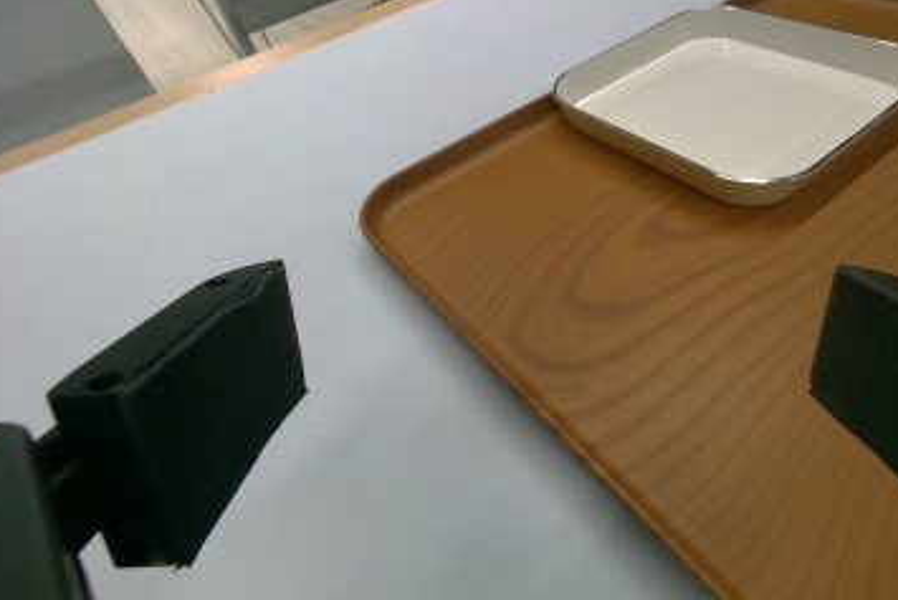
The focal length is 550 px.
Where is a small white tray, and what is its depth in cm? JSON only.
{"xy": [739, 92], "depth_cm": 30.8}
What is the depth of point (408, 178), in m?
0.28
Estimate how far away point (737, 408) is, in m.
0.18
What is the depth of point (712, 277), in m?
0.22
